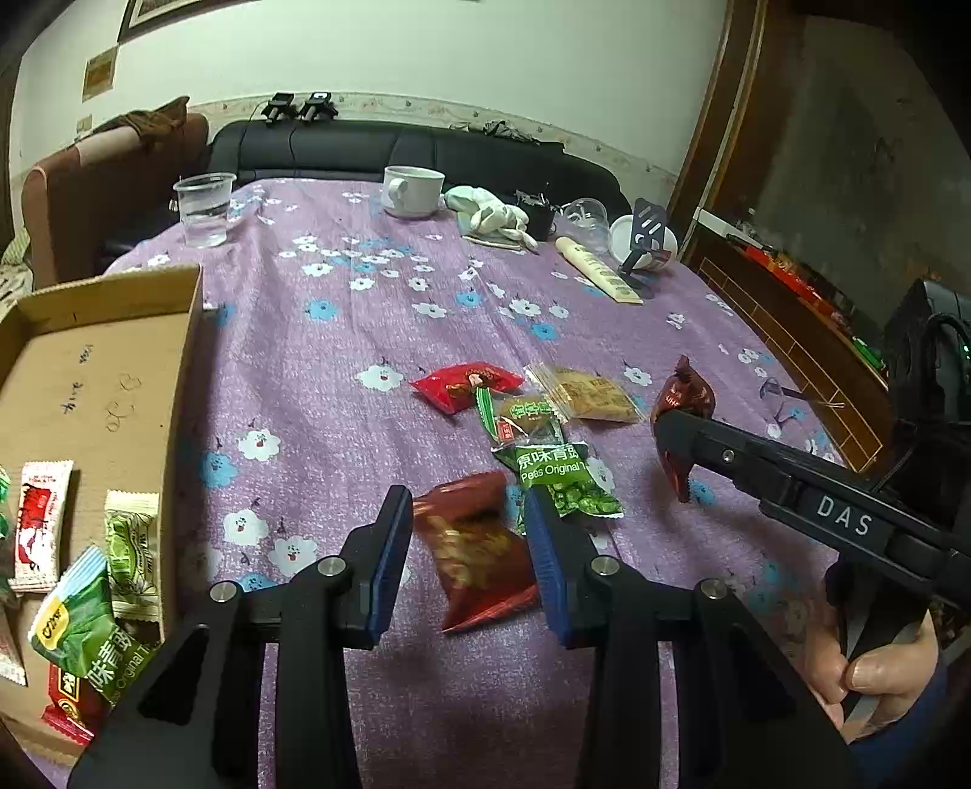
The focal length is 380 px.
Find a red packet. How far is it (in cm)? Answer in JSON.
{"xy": [463, 383], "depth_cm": 21.4}
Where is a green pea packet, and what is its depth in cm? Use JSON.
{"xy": [556, 477], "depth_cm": 16.6}
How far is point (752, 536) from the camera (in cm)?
18.8
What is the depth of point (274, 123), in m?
1.07
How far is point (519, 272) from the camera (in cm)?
38.5
